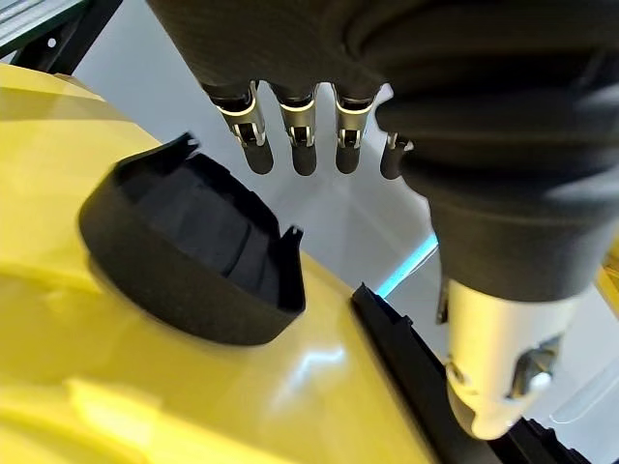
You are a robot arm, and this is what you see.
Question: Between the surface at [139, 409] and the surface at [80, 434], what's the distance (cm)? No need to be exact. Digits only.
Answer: 2

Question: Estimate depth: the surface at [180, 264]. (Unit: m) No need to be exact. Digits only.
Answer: 0.14

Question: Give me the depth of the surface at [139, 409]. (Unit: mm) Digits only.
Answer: 117

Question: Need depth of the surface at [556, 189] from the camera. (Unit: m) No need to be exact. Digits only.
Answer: 0.05

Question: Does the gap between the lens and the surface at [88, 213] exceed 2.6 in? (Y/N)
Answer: Y

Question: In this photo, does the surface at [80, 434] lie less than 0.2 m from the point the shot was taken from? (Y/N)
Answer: Y

